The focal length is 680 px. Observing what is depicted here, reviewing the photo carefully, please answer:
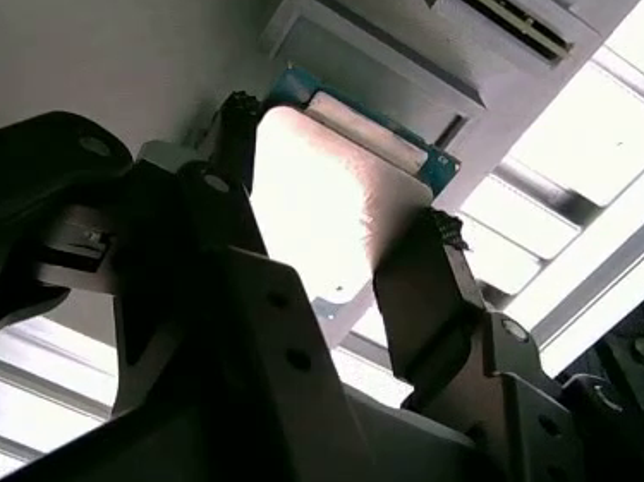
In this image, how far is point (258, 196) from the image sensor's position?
0.14m

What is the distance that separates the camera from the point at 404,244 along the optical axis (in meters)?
0.15

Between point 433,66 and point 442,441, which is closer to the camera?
point 442,441

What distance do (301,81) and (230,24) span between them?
0.141 feet

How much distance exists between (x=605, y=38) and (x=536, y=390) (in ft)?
0.35

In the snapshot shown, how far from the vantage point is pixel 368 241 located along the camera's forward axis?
15.3cm

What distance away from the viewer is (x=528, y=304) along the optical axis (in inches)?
9.00

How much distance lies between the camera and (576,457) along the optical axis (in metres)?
0.09

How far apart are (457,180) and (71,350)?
0.15 meters

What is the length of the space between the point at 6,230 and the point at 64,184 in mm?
11

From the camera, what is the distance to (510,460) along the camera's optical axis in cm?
8.5

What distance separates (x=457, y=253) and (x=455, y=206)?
0.189 ft

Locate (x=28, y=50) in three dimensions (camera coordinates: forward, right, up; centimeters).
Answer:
(16.9, -7.5, 4.9)

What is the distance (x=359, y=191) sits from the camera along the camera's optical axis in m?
0.15

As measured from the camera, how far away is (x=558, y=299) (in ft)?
0.75

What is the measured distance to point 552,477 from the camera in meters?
0.09

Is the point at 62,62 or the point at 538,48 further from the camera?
the point at 62,62

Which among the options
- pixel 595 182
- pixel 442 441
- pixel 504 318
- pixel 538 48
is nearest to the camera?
pixel 442 441

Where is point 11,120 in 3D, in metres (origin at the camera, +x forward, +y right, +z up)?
(0.180, -0.085, 0.033)

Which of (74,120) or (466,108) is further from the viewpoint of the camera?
(466,108)

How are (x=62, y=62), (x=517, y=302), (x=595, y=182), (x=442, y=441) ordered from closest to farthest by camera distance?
1. (x=442, y=441)
2. (x=62, y=62)
3. (x=595, y=182)
4. (x=517, y=302)

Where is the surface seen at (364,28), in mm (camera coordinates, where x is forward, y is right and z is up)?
(160, 10, 50)
